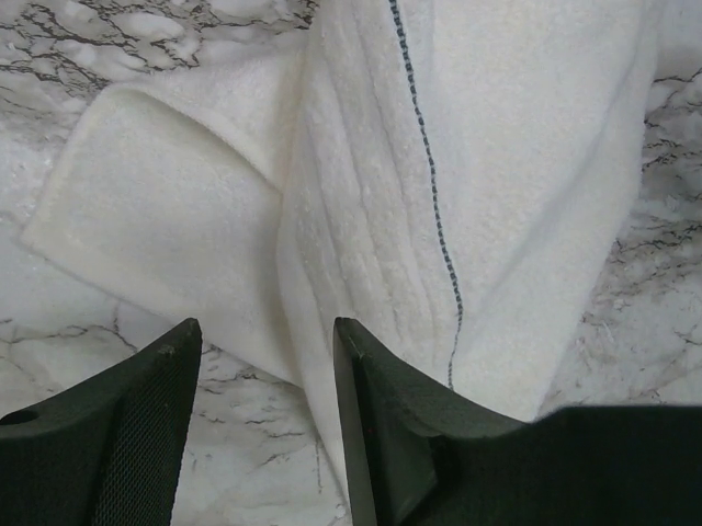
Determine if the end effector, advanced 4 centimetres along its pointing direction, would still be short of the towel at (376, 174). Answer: yes
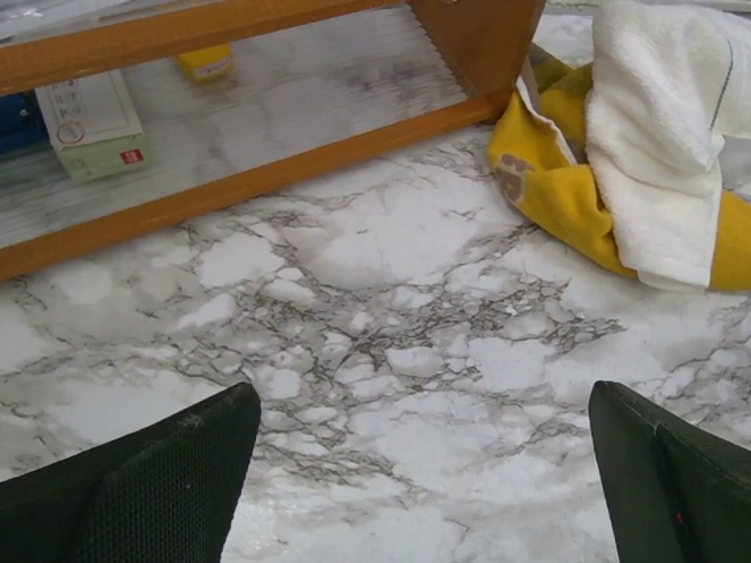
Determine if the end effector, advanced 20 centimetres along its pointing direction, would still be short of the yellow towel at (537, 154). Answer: yes
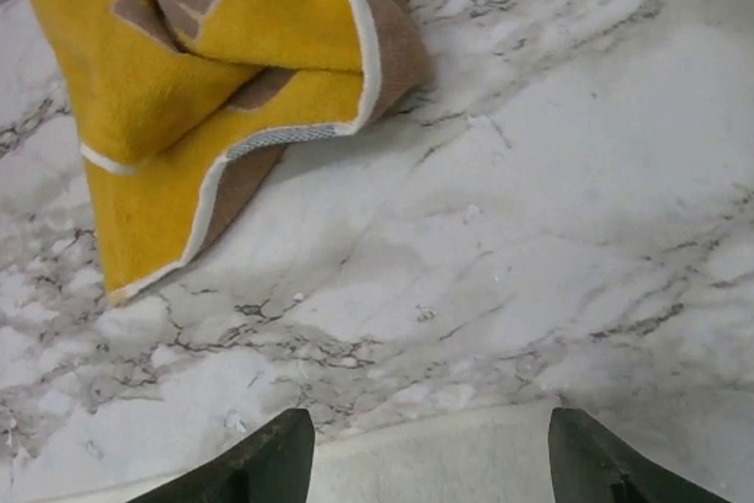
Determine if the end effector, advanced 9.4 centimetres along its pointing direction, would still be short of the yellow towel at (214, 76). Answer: yes
